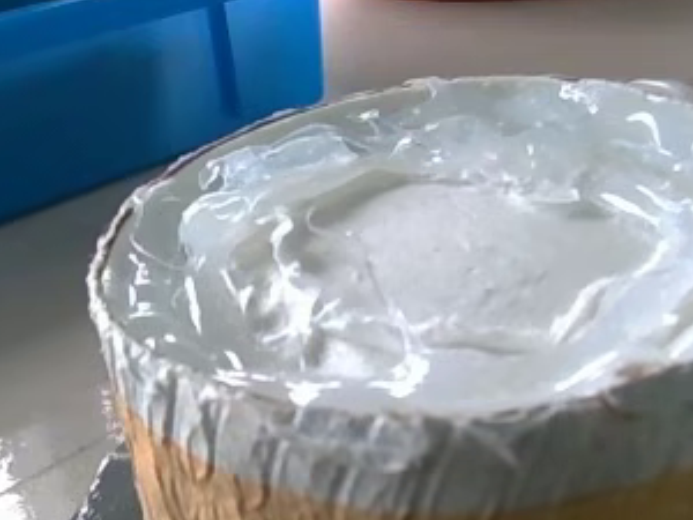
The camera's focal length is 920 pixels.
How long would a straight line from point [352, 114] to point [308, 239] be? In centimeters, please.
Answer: 2.2 cm
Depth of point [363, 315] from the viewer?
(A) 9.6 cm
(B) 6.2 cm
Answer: B
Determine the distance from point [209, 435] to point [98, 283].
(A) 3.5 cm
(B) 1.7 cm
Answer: B
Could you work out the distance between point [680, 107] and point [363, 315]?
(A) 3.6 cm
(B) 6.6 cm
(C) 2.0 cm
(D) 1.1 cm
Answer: A
